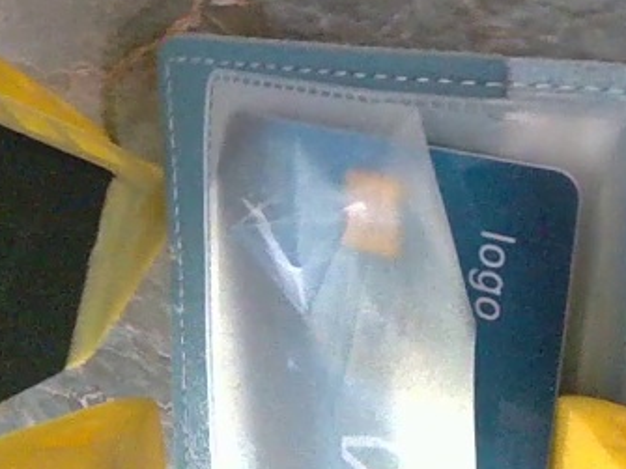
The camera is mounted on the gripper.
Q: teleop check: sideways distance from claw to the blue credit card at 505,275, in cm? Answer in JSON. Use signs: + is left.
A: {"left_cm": -1.9}
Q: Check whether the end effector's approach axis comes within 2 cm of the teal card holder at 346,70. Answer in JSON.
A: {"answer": false}
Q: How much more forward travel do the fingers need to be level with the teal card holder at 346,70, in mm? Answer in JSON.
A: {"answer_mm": 27}
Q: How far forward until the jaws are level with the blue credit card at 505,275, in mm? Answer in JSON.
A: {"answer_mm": 8}
